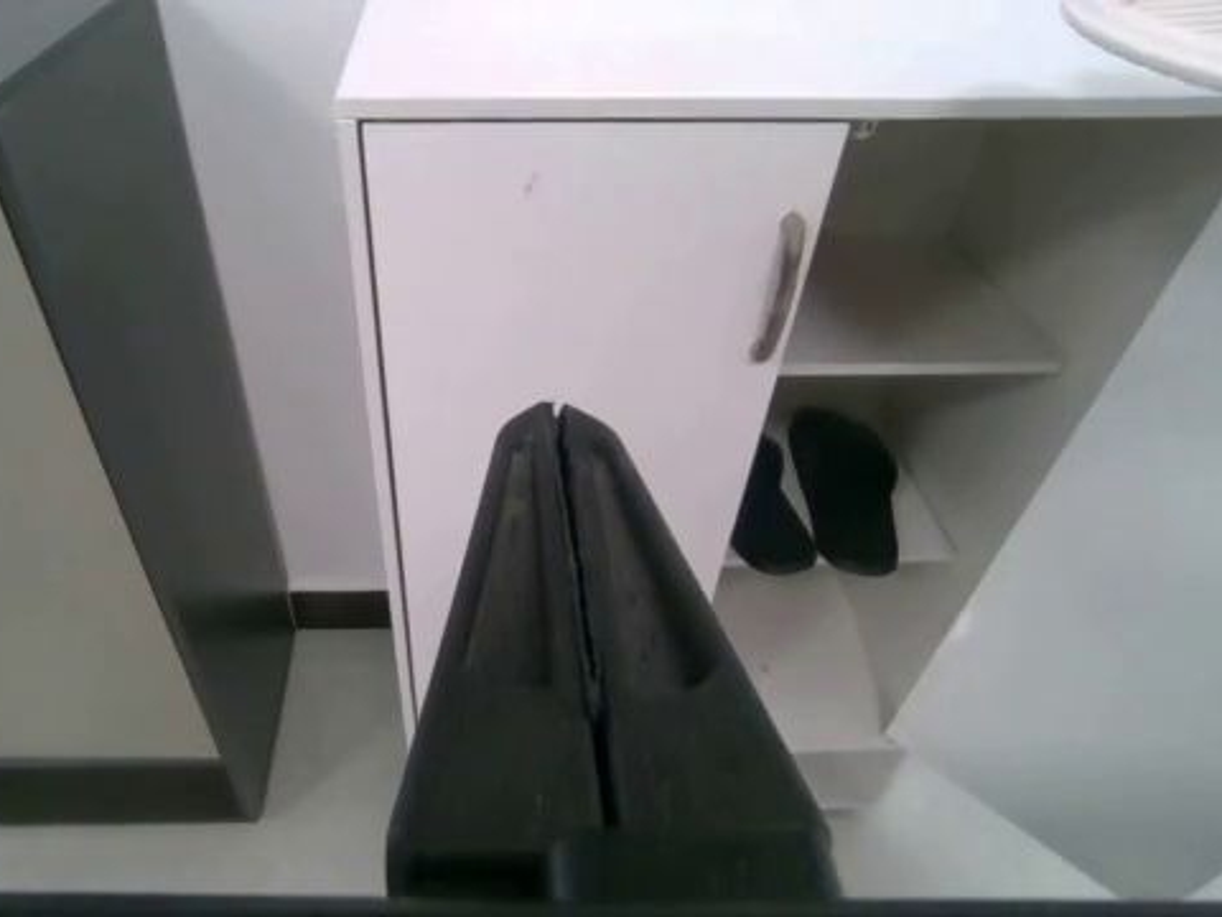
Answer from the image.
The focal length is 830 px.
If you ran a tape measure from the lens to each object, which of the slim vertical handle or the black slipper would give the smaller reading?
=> The slim vertical handle.
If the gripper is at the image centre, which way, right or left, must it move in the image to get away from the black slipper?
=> Left.
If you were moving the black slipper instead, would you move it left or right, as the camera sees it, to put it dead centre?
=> Left.
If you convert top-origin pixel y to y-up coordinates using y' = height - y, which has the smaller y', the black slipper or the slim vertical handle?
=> The black slipper.
